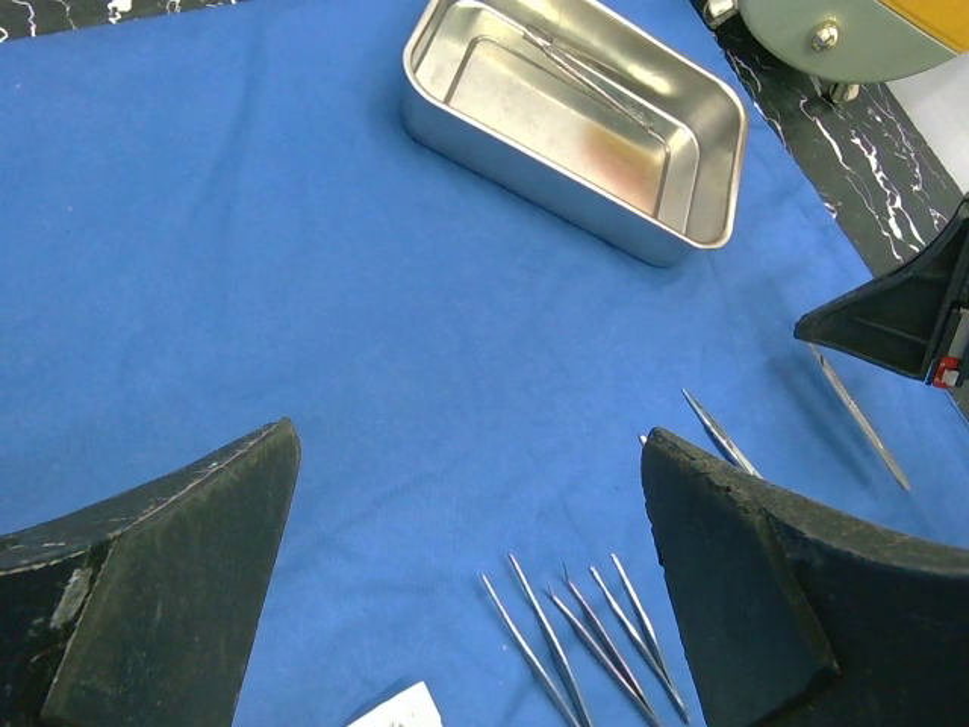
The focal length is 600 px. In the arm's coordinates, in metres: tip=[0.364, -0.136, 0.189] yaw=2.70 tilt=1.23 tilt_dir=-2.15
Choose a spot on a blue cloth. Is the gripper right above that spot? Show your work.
Blue cloth: at (236, 250)
Spot straight below the gripper: (343, 506)
Gap right in the image ≈ -0.067 m
Gap up in the image ≈ 0.131 m
Image right, in the arm's axes = (cos(yaw), sin(yaw)) = (cos(2.70), sin(2.70)) = (-0.904, 0.427)
Image up, in the arm's axes = (-sin(yaw), cos(yaw)) = (-0.427, -0.904)
Move = gap right · image right + gap up · image up = -0.067 · (-0.904, 0.427) + 0.131 · (-0.427, -0.904) = (0.005, -0.147) m
Goal = tip + move = (0.364, -0.136) + (0.005, -0.147) = (0.369, -0.283) m
Length of the move = √(0.005² + (-0.147)²) = 0.147 m
Lined up (within 0.02 m)? 0.147 ≥ 0.02, so no
